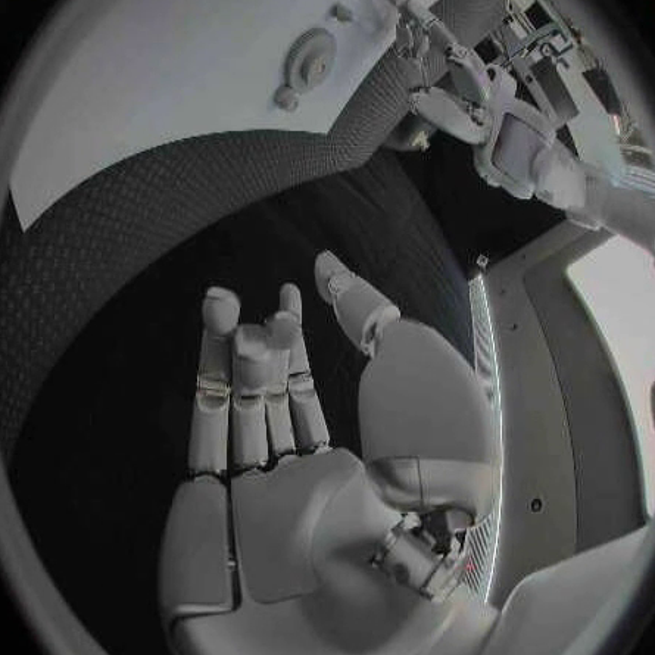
The spot at (455, 187) has a depth from the camera of 182 centimeters.
From the viewpoint, the spot at (437, 240) is farther than the spot at (333, 147) by approximately 161 centimeters.
When the spot at (415, 192) and the spot at (255, 171) are compared by distance to the camera, the closer is the spot at (255, 171).
